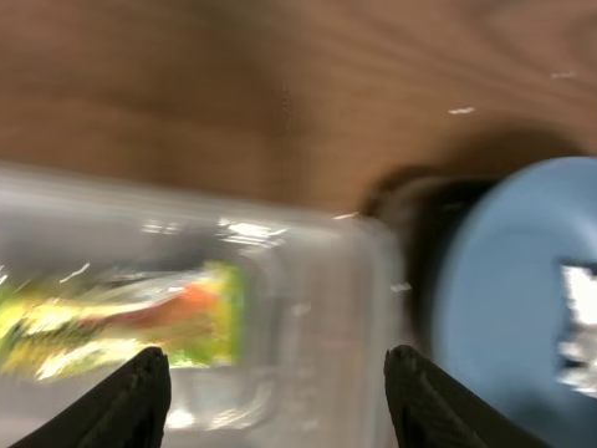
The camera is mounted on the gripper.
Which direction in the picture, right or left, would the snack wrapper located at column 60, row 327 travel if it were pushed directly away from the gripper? left
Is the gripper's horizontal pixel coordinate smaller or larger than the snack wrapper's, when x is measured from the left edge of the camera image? larger
